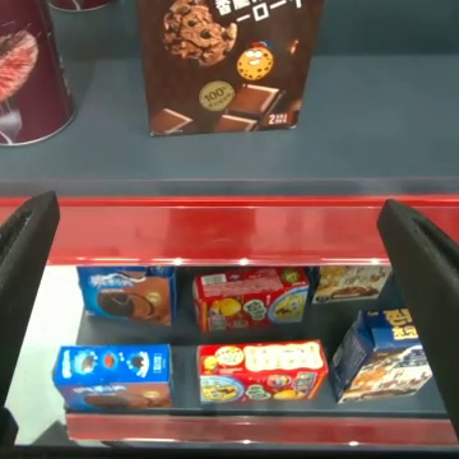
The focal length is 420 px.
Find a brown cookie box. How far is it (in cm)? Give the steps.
Position in the image: (198, 38)
Endpoints: (144, 67), (309, 67)
Apparent span = 309 - 144 = 165 px
Actual span: about 8.4 cm
Depth = focal length * actual span / apparent span = 420 * 8.4 / 165 = 21.4 cm
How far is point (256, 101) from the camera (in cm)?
22.7
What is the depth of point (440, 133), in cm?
23.4
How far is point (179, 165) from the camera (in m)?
0.23
